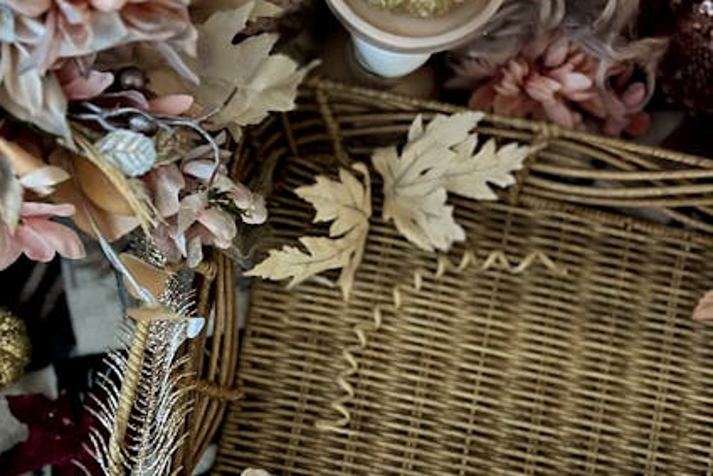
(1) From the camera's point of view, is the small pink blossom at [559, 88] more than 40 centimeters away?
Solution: Yes
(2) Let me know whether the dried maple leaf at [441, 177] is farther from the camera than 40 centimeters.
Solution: Yes
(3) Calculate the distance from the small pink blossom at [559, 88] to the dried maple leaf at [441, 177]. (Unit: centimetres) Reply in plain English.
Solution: Straight-line distance, the small pink blossom at [559, 88] to the dried maple leaf at [441, 177]: 8.0 centimeters.
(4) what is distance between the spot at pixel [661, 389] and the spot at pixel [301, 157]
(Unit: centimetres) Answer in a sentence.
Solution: The spot at pixel [661, 389] and the spot at pixel [301, 157] sit about 22.0 centimeters from each other.
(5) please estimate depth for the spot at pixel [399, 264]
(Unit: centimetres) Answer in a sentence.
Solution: The camera depth at the spot at pixel [399, 264] is 87.1 centimeters.
